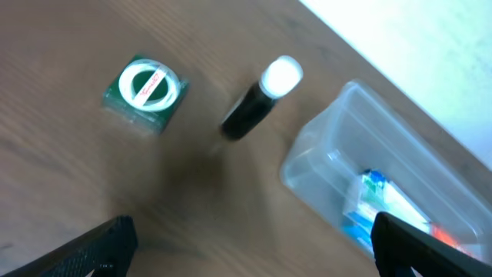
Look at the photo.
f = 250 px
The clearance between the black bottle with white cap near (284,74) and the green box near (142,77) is 5.1 cm.
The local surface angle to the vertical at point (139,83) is 89 degrees.
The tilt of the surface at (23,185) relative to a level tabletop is 0 degrees.
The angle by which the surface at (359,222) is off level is 88 degrees.
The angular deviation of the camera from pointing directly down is 37 degrees.
